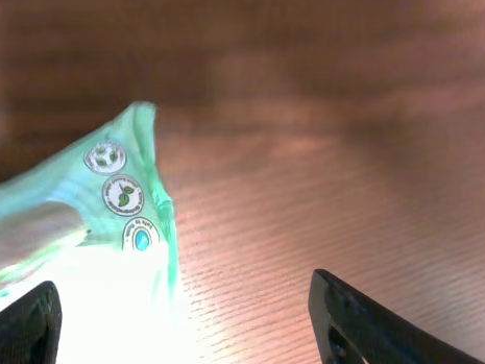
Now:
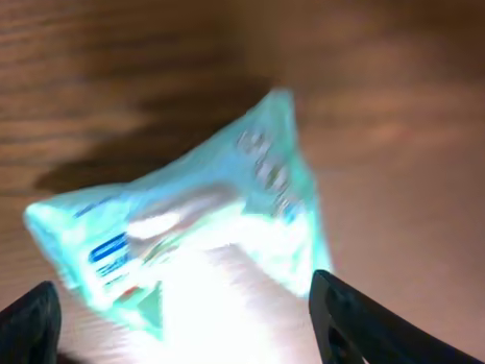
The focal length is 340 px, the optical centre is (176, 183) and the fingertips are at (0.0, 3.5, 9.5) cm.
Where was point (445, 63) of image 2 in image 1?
[294, 77]
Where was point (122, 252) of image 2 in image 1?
out of view
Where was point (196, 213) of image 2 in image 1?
[29, 243]
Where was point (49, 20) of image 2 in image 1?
out of view
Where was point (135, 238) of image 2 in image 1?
out of view
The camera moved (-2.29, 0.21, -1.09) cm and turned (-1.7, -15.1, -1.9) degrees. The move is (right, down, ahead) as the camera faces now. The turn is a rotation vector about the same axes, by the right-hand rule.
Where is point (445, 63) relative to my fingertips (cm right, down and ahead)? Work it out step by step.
Same point in image 1: (294, 77)
Lens distortion: small, but there's too little parallax to triangulate reliably
Depth by eye ≈ 15.8 cm
Right of the camera ≈ 12.7 cm
Down from the camera ≈ -5.7 cm
Offset = (right, down, depth) - fingertips = (12.7, -5.7, 15.8) - (0.0, 3.5, 9.5) = (12.7, -9.2, 6.3) cm
If I closed now, would that point be between the fingertips? no
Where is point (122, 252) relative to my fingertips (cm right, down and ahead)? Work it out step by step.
Same point in image 1: out of view, so can't triangulate
Depth by eye ≈ 14.2 cm
Right of the camera = (x - centre x) × depth / focal length = (122 - 176) × 14.2 / 340 = -2.3 cm
Down from the camera = (y - centre y) × depth / focal length = (252 - 183) × 14.2 / 340 = 2.9 cm
Offset = (right, down, depth) - fingertips = (-2.3, 2.9, 14.2) - (0.0, 3.5, 9.5) = (-2.3, -0.6, 4.7) cm
If I closed now, would that point be between the fingertips? no
